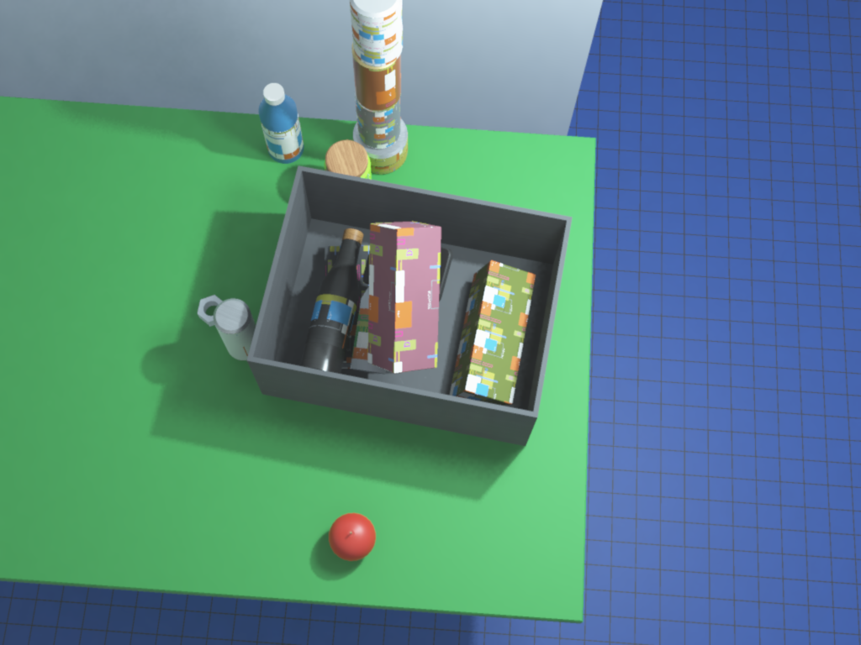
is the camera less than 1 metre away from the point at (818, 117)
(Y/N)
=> N.
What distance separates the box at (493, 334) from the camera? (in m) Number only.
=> 1.67
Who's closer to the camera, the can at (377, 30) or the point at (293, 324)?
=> can at (377, 30)
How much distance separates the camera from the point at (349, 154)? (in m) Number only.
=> 1.73
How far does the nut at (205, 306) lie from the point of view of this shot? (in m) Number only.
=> 1.76
